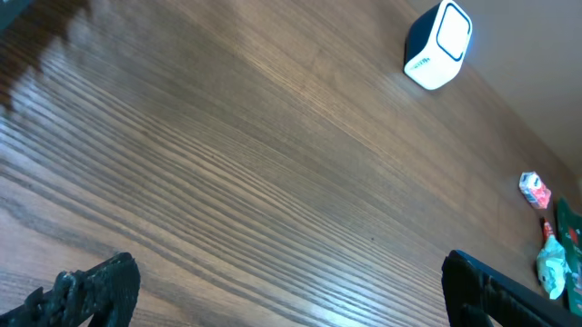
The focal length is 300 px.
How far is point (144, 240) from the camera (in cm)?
24.7
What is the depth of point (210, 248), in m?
0.274
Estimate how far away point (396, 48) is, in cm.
53.4
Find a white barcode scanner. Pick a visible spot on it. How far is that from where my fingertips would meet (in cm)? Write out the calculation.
Where the fingertips would meet: at (288, 268), depth ~ 9.5 cm
White barcode scanner: at (439, 34), depth ~ 48.4 cm
Forward = object depth - fingertip depth = 48.4 - 9.5 = 38.9 cm
Right of the fingertips ~ 24.6 cm
Down from the fingertips ~ -24.8 cm
Total distance = sqrt(forward**2 + right**2 + down**2) = sqrt(38.9**2 + 24.6**2 + (-24.8)**2) = 52.3 cm
